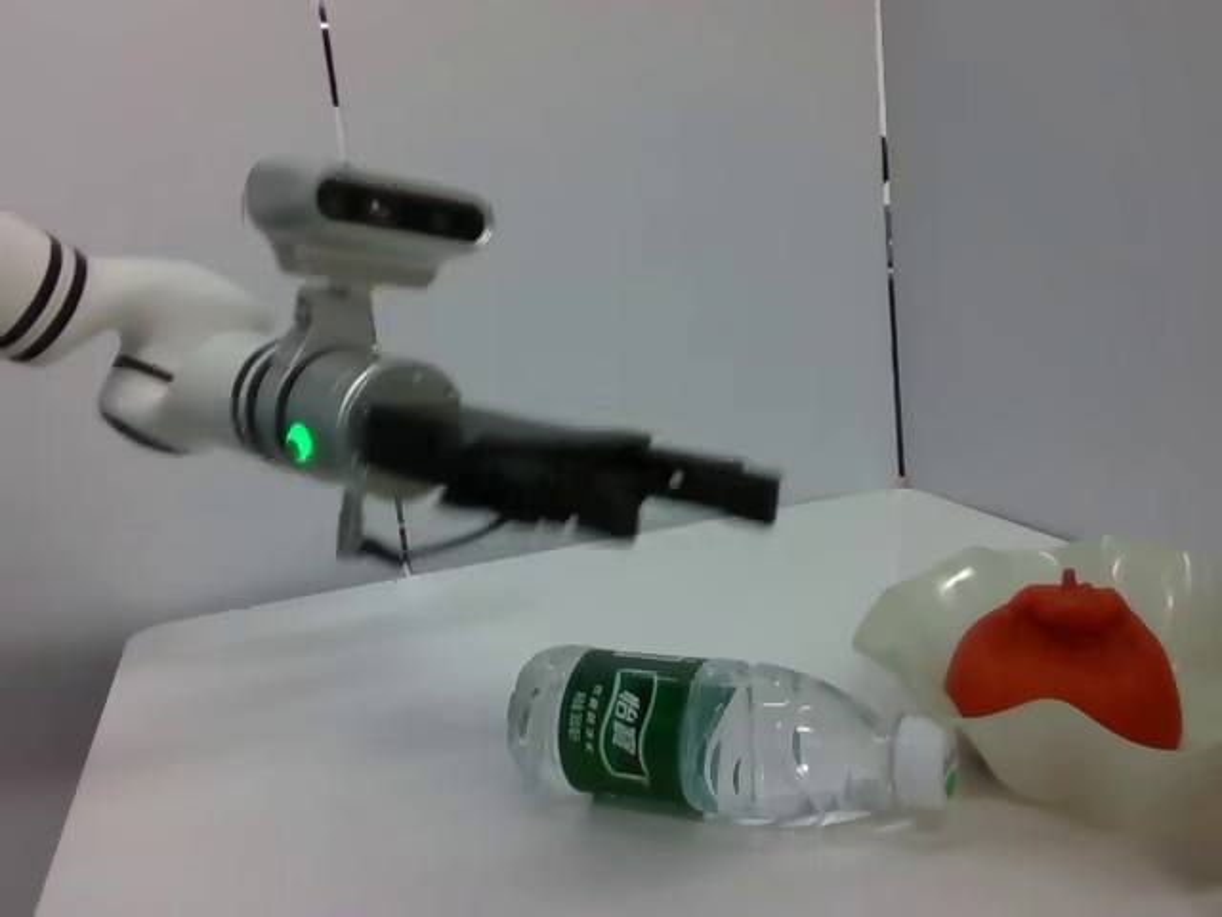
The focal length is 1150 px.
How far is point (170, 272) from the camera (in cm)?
51.4
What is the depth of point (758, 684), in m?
0.455
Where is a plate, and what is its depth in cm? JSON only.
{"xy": [955, 612], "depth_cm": 55.0}
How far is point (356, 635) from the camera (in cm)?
72.9
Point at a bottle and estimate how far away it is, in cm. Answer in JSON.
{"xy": [726, 734], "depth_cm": 44.4}
